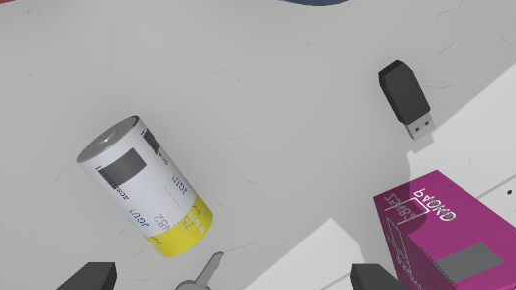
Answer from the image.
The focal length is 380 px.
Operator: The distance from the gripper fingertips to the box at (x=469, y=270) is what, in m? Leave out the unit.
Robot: 0.123
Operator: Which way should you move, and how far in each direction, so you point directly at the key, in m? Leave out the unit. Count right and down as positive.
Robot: (-0.021, +0.113)
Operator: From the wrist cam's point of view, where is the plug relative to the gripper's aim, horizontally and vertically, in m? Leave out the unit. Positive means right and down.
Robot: (+0.084, -0.001)
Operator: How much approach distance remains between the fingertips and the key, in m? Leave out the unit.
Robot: 0.102
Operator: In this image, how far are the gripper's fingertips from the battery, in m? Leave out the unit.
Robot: 0.086
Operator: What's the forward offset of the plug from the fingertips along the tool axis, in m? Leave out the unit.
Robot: 0.114
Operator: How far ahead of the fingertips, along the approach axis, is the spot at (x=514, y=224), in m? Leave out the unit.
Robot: 0.135
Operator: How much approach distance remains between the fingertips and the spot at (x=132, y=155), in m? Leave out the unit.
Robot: 0.076
